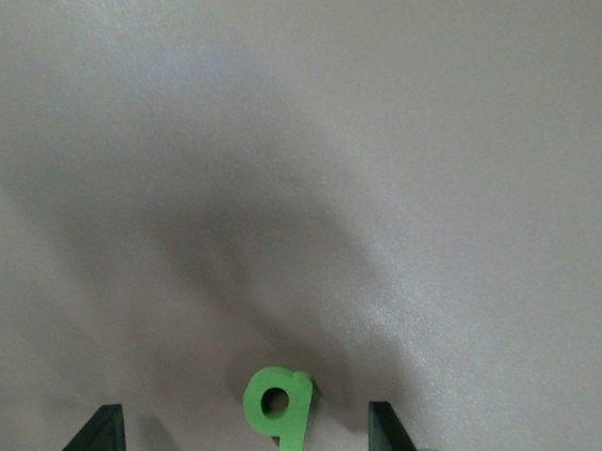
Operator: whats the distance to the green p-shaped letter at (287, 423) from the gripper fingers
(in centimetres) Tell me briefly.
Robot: 2.1 centimetres away.
